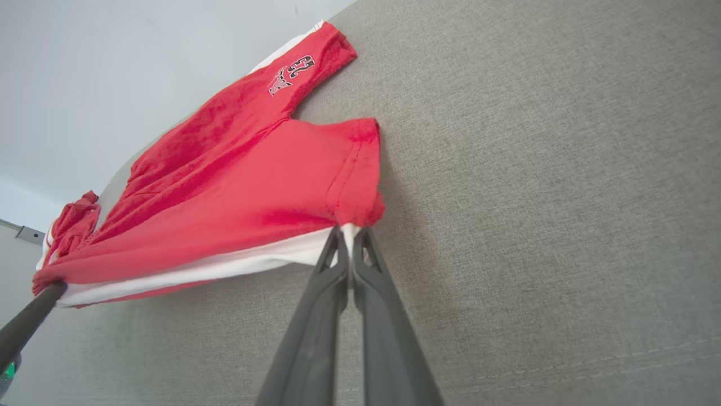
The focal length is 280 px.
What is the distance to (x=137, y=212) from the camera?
26.1 centimetres

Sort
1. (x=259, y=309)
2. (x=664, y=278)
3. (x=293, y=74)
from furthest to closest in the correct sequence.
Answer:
(x=293, y=74), (x=259, y=309), (x=664, y=278)

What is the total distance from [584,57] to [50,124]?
1.11 metres

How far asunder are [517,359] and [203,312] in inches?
9.01

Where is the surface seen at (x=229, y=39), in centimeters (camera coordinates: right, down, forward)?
(-27.2, -33.7, 57.0)

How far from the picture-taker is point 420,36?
0.802ft

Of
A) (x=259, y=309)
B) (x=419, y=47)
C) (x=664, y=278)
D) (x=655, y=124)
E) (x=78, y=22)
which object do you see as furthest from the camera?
(x=78, y=22)

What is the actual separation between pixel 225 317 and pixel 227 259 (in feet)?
0.21

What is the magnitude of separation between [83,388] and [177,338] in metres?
0.18

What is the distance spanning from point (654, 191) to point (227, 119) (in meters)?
0.36

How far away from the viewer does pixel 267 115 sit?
11.05 inches

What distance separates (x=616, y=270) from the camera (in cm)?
12.0

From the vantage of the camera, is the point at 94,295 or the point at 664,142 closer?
the point at 664,142

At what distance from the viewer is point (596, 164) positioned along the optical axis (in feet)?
0.45

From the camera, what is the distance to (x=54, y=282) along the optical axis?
225mm

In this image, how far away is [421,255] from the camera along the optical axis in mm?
163

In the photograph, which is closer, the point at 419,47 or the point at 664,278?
the point at 664,278

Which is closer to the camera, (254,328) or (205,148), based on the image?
(254,328)

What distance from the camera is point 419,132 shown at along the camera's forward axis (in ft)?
0.65

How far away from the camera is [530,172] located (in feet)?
0.50

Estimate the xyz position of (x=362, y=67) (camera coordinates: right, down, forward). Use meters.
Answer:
(0.003, -0.127, 0.263)

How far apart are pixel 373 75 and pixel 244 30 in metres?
0.46

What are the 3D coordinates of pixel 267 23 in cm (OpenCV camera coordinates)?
(-18.4, -35.7, 55.0)
